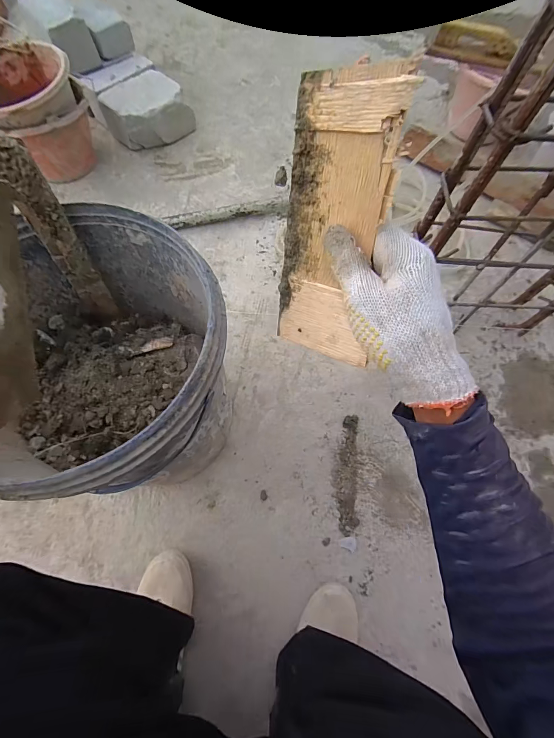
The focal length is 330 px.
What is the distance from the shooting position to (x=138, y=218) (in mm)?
372

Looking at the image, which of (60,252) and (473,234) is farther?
(473,234)

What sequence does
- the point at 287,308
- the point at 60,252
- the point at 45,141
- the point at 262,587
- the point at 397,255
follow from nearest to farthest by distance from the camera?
the point at 397,255
the point at 287,308
the point at 60,252
the point at 262,587
the point at 45,141

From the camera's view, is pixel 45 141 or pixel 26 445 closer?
pixel 26 445

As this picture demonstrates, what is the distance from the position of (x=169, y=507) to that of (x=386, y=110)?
0.627 meters

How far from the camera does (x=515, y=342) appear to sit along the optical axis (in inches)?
29.32

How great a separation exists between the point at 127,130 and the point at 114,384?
0.790 meters

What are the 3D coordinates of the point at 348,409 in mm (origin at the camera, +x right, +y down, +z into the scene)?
(145, 83, 673)

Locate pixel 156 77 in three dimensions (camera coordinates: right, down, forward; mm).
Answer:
(-317, -771, 871)

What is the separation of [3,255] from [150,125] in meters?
0.844

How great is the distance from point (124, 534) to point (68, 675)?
27.0cm

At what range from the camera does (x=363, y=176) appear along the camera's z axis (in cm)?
23.7

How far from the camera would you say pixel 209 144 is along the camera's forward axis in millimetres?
930

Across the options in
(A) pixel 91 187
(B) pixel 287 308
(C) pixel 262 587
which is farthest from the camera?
(A) pixel 91 187

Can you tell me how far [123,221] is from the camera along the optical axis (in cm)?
38.3

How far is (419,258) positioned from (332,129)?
0.113 metres

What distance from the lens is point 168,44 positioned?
1.104m

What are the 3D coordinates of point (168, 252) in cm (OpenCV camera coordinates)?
(-13.0, -14.1, 39.7)

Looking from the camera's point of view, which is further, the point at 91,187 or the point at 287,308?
the point at 91,187

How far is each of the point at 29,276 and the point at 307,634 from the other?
2.033 ft

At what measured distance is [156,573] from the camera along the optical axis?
20.45 inches

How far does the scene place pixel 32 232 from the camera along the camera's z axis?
1.223 ft

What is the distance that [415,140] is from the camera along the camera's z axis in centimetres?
90.2
